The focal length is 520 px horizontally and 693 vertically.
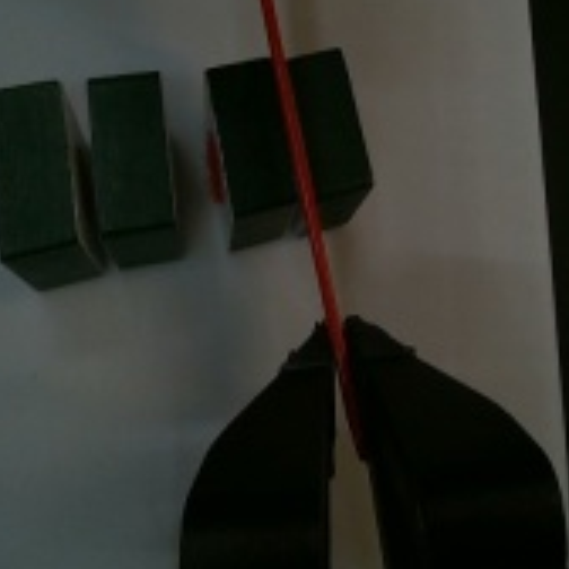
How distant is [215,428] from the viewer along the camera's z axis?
17.2cm

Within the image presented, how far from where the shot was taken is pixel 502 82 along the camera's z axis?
201mm

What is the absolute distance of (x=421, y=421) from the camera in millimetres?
87

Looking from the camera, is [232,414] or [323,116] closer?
[323,116]

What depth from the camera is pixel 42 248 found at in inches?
5.54

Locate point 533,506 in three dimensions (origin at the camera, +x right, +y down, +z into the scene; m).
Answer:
(0.034, 0.023, 0.070)

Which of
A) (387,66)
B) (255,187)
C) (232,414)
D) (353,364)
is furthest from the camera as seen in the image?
(387,66)

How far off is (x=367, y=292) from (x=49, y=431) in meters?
0.106

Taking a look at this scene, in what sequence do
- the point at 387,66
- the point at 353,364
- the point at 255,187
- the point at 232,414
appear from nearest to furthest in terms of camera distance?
the point at 353,364
the point at 255,187
the point at 232,414
the point at 387,66

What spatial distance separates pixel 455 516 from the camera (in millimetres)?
70

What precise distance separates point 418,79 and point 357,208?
57mm

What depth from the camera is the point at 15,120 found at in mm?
144

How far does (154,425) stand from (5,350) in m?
0.048

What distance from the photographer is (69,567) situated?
16.2 cm

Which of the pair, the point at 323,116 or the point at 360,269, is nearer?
the point at 323,116

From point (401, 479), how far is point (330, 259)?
102 mm

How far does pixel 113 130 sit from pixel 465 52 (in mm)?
136

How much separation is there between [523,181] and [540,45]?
4.7 cm

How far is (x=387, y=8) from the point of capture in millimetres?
199

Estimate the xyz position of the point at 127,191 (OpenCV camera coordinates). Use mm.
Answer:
(-42, -19, 144)

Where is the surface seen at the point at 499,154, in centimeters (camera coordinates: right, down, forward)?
(8.4, -3.8, 19.7)

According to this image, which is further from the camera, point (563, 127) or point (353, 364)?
point (563, 127)

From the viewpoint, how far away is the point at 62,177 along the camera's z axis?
5.64 inches
